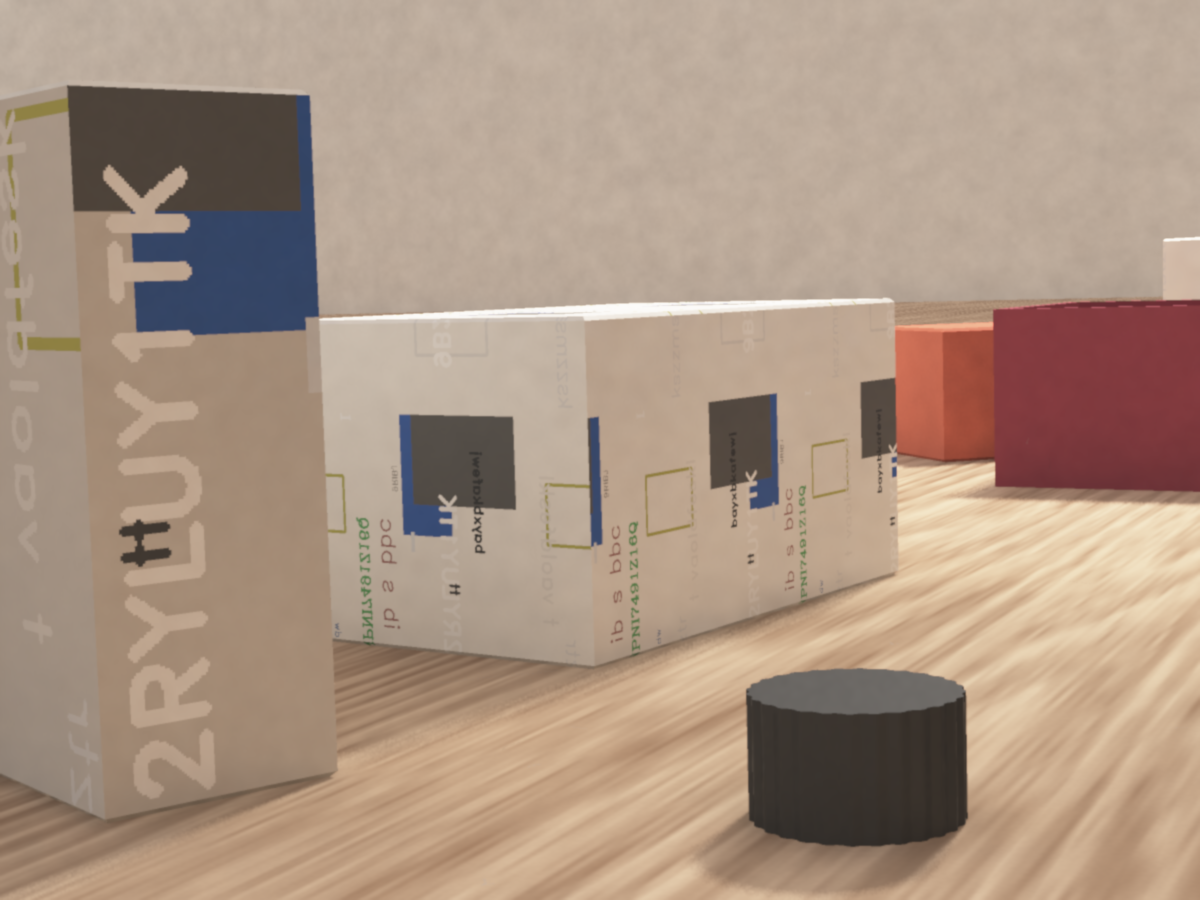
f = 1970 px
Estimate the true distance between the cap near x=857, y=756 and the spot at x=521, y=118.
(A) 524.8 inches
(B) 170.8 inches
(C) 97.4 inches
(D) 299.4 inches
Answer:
(B) 170.8 inches
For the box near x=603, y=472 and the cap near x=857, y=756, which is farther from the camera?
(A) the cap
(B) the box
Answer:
(B) the box
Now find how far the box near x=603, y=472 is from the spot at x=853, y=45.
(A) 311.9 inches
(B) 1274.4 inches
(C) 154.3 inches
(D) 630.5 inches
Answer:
(C) 154.3 inches
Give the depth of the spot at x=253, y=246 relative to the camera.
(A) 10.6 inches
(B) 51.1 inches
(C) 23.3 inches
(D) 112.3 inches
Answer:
(A) 10.6 inches
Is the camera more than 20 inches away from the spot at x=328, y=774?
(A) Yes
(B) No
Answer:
(B) No
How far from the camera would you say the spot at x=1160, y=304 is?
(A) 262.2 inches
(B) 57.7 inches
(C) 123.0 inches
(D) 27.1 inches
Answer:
(D) 27.1 inches
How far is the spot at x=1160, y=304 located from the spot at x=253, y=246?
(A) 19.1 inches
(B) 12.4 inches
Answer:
(A) 19.1 inches
